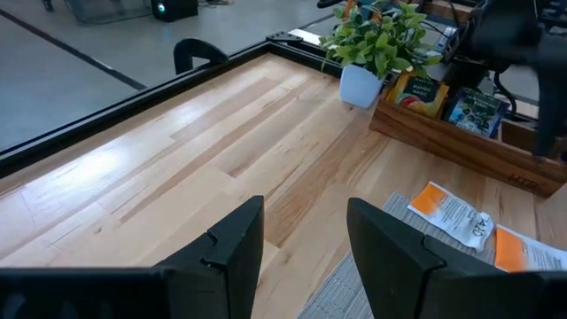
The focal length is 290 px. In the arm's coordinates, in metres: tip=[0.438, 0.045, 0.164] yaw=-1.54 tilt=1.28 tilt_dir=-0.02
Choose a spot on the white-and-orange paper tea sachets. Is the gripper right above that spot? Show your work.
White-and-orange paper tea sachets: pixel (450, 213)
Where the gripper would land: below the picture
Offset right in the picture ≈ 0.200 m
Offset up in the picture ≈ 0.148 m
Picture right, in the arm's axes = (cos(yaw), sin(yaw)) = (cos(-1.54), sin(-1.54)) = (0.031, -1.000)
Picture up, in the arm's axes = (-sin(yaw), cos(yaw)) = (1.000, 0.031)
Move = offset right × picture right + offset up × picture up = 0.200 × (0.031, -1.000) + 0.148 × (1.000, 0.031) = (0.154, -0.195) m
Goal = tip + move = (0.438, 0.045) + (0.154, -0.195) = (0.592, -0.150) m
Length of the move = √(0.154² + (-0.195)²) = 0.248 m
Lined up (within 0.02 m)? 0.248 ≥ 0.02, so no
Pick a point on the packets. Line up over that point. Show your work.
Packets: pixel (475, 110)
Where the gripper would land: below the picture
Offset right in the picture ≈ 0.260 m
Offset up in the picture ≈ 0.275 m
Picture right, in the arm's axes = (cos(yaw), sin(yaw)) = (cos(-1.54), sin(-1.54)) = (0.031, -1.000)
Picture up, in the arm's axes = (-sin(yaw), cos(yaw)) = (1.000, 0.031)
Move = offset right × picture right + offset up × picture up = 0.260 × (0.031, -1.000) + 0.275 × (1.000, 0.031) = (0.283, -0.251) m
Goal = tip + move = (0.438, 0.045) + (0.283, -0.251) = (0.721, -0.206) m
Length of the move = √(0.283² + (-0.251)²) = 0.378 m
Lined up already (within 0.02 m)? 0.378 ≥ 0.02, so no
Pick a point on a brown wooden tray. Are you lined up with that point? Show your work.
Brown wooden tray: pixel (461, 145)
Where the gripper would land: below the picture
Offset right in the picture ≈ 0.242 m
Offset up in the picture ≈ 0.242 m
Picture right, in the arm's axes = (cos(yaw), sin(yaw)) = (cos(-1.54), sin(-1.54)) = (0.031, -1.000)
Picture up, in the arm's axes = (-sin(yaw), cos(yaw)) = (1.000, 0.031)
Move = offset right × picture right + offset up × picture up = 0.242 × (0.031, -1.000) + 0.242 × (1.000, 0.031) = (0.250, -0.234) m
Goal = tip + move = (0.438, 0.045) + (0.250, -0.234) = (0.688, -0.189) m
Length of the move = √(0.250² + (-0.234)²) = 0.342 m
Lined up (within 0.02 m)? 0.342 ≥ 0.02, so no
